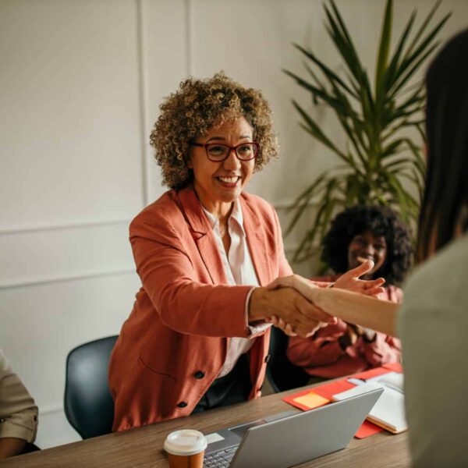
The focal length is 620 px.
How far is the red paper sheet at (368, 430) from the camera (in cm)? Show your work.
Edges: (368, 421), (357, 439)
Physical size: about 5.6 cm
Size in pixels = sqrt((368 - 357)^2 + (439 - 421)^2) = 21 px
Depth = focal length * physical size / size in pixels = 620 * 5.6 / 21 = 165.3 cm
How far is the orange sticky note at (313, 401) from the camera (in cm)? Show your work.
Edges: (292, 399), (330, 401)
Physical size: about 11.2 cm
Size in pixels = sqrt((330 - 292)^2 + (401 - 399)^2) = 38 px
Depth = focal length * physical size / size in pixels = 620 * 11.2 / 38 = 182.7 cm
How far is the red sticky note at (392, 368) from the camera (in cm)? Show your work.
Edges: (382, 366), (402, 370)
Physical size: about 7.1 cm
Size in pixels = sqrt((402 - 382)^2 + (370 - 366)^2) = 20 px
Depth = focal length * physical size / size in pixels = 620 * 7.1 / 20 = 220.1 cm
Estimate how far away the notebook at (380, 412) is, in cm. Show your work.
Edges: (332, 398), (404, 398)
Physical size: about 21.2 cm
Size in pixels = 404 - 332 = 72 px
Depth = focal length * physical size / size in pixels = 620 * 21.2 / 72 = 182.6 cm
